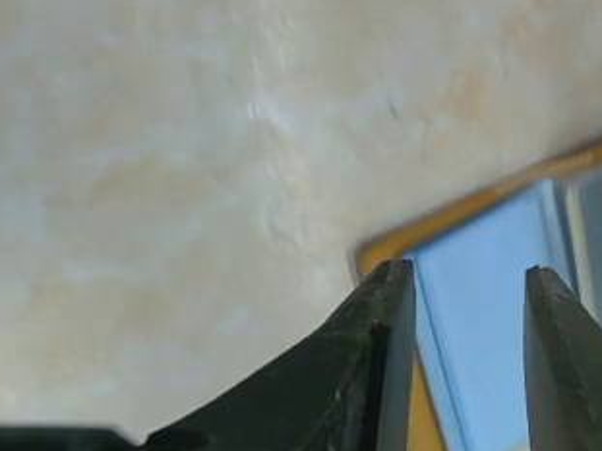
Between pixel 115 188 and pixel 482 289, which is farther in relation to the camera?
pixel 482 289

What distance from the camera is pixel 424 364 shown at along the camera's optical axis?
0.950 ft

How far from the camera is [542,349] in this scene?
106mm

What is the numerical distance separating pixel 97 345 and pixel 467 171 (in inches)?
5.14

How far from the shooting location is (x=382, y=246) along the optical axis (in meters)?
0.278

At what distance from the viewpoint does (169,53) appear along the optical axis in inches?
9.38

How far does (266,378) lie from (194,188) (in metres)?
0.157

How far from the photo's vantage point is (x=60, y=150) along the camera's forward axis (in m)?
0.232

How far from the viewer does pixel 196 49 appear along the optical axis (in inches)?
9.48

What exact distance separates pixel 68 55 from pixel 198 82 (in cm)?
3.4

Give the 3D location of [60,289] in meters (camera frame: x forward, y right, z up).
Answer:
(0.241, -0.062, -0.017)

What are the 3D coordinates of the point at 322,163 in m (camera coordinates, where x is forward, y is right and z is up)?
(0.264, 0.008, 0.019)

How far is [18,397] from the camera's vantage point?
0.797 feet

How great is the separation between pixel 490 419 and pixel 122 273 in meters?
0.145

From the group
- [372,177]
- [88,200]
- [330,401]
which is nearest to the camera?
[330,401]

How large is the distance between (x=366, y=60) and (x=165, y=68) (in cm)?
6.3

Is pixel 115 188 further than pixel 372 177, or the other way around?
pixel 372 177

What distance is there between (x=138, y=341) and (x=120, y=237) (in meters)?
0.031

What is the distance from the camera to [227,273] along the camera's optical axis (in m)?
0.260

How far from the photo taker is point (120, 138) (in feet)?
0.782

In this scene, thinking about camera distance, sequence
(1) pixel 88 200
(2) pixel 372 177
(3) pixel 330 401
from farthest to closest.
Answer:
(2) pixel 372 177 → (1) pixel 88 200 → (3) pixel 330 401

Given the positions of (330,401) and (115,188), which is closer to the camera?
(330,401)

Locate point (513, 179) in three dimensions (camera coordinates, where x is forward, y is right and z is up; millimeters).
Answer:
(297, 78, 17)
